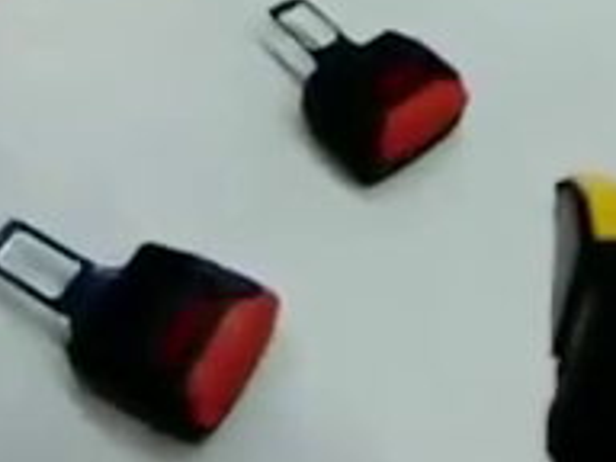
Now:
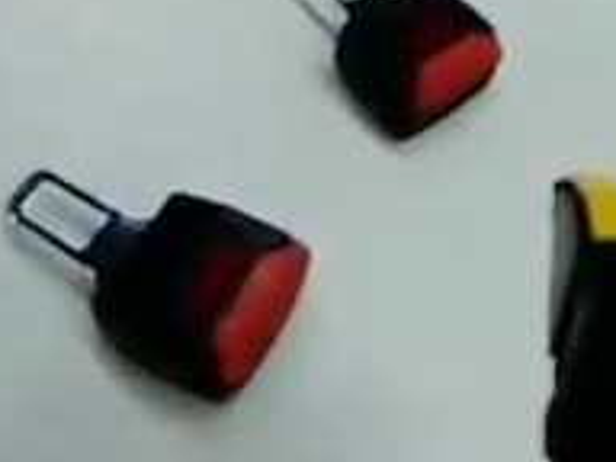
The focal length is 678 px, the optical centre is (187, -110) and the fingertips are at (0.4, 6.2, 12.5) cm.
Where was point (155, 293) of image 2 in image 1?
[128, 339]
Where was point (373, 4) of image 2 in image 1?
[341, 52]
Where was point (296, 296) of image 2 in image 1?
[266, 343]
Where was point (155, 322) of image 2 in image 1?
[129, 367]
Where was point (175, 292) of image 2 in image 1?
[148, 338]
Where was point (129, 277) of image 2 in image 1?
[103, 324]
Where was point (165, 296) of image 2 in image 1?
[138, 342]
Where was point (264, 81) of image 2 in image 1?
[232, 129]
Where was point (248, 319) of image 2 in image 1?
[220, 364]
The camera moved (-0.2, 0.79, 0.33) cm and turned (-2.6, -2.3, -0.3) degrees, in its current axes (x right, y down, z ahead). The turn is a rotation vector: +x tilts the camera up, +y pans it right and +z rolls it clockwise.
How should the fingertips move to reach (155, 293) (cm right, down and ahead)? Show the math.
In image 1: (128, 339)
Lens distortion: too large to triangulate
Depth ≈ 15.3 cm
Right of the camera ≈ -0.8 cm
Down from the camera ≈ 10.4 cm
Offset = (right, down, depth) − fingertips = (-0.8, 10.4, 15.3) − (0.4, 6.2, 12.5) = (-1.2, 4.2, 2.8) cm
Would closing now pinch that exact spot? no
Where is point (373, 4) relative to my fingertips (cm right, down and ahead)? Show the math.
In image 1: (341, 52)
Lens distortion: too large to triangulate
Depth ≈ 24.3 cm
Right of the camera ≈ 6.9 cm
Down from the camera ≈ 4.3 cm
Offset = (right, down, depth) − fingertips = (6.9, 4.3, 24.3) − (0.4, 6.2, 12.5) = (6.5, -1.9, 11.8) cm
Would closing now pinch that exact spot? no
